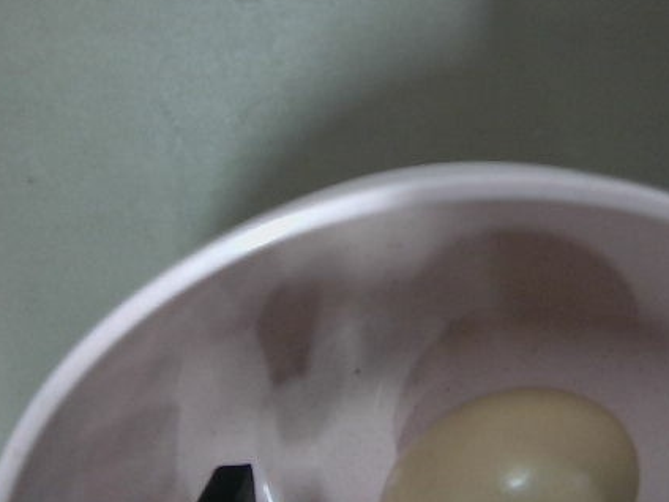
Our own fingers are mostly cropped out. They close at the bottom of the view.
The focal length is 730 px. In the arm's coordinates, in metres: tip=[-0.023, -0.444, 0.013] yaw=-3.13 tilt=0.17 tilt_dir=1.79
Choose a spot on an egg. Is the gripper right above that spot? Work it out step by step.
Egg: at (508, 494)
Going straight down, the gripper lands at: (472, 481)
Error right in the picture ≈ 0.006 m
Error up in the picture ≈ 0.006 m
Picture right, in the arm's axes = (cos(yaw), sin(yaw)) = (cos(-3.13), sin(-3.13)) = (-1.000, -0.012)
Picture up, in the arm's axes = (-sin(yaw), cos(yaw)) = (0.012, -1.000)
Move = error right × picture right + error up × picture up = 0.006 × (-1.000, -0.012) + 0.006 × (0.012, -1.000) = (-0.006, -0.006) m
Target = tip + move = (-0.023, -0.444) + (-0.006, -0.006) = (-0.029, -0.450) m
Length of the move = √((-0.006)² + (-0.006)²) = 0.008 m
Lined up (within 0.02 m)? 0.008 < 0.02, so yes
